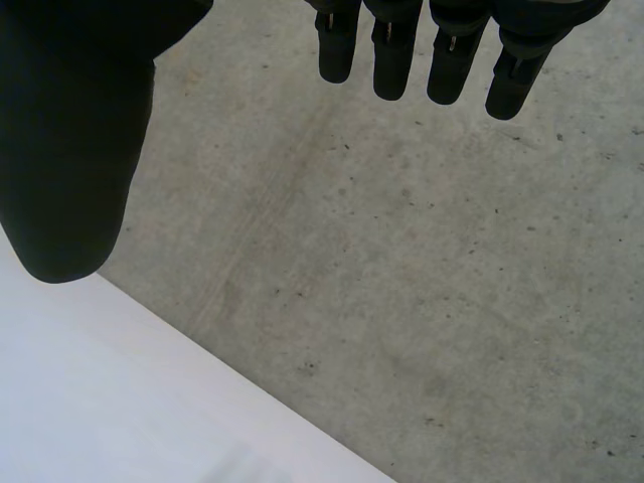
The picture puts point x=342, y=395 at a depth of 65 centimetres.
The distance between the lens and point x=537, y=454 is 59 centimetres.
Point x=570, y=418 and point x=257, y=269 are 54 centimetres apart.
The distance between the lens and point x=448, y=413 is 62 centimetres.
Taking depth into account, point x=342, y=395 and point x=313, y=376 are 6 centimetres apart.
